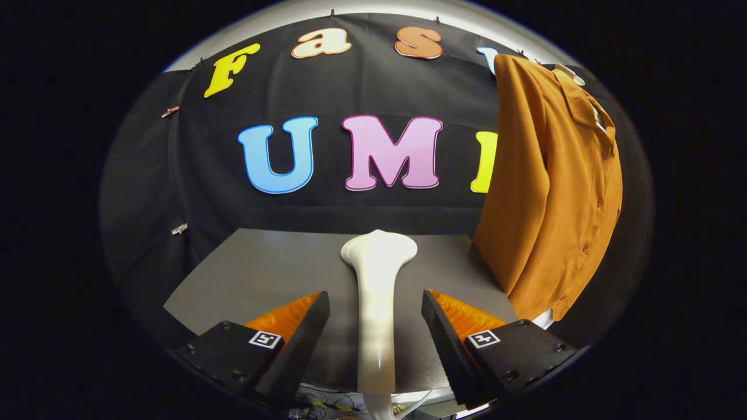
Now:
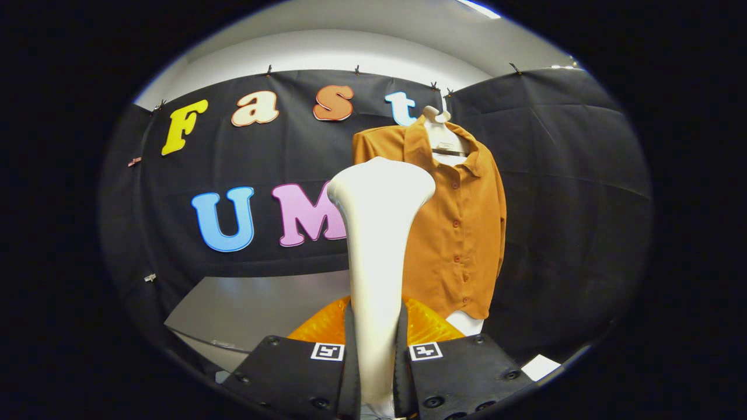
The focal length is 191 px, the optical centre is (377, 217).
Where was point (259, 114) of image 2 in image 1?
[326, 46]
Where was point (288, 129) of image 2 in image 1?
[364, 60]
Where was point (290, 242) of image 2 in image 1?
[358, 185]
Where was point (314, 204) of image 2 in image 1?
[394, 142]
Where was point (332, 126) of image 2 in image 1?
[418, 63]
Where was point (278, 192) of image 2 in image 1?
[350, 124]
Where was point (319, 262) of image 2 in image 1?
[391, 214]
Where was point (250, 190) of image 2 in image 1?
[313, 120]
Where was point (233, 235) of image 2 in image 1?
[286, 174]
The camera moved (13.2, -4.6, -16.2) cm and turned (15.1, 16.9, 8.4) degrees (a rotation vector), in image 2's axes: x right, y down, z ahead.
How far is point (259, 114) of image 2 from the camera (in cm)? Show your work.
Match in image 1: (326, 46)
Lens distortion: too large to triangulate
Estimated depth ~ 65.0 cm
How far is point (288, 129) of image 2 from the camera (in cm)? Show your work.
Match in image 1: (364, 60)
Lens distortion: too large to triangulate
Estimated depth ~ 73.6 cm
